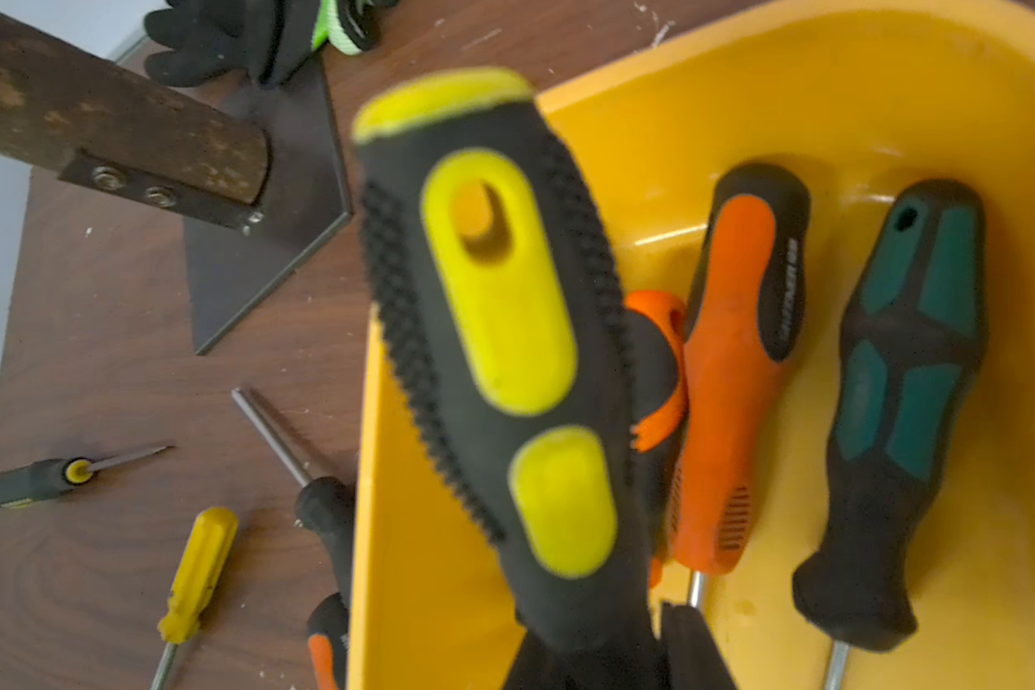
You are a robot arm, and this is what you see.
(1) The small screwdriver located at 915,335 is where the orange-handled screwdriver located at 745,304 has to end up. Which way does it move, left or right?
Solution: right
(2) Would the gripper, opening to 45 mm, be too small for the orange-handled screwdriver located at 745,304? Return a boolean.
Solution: false
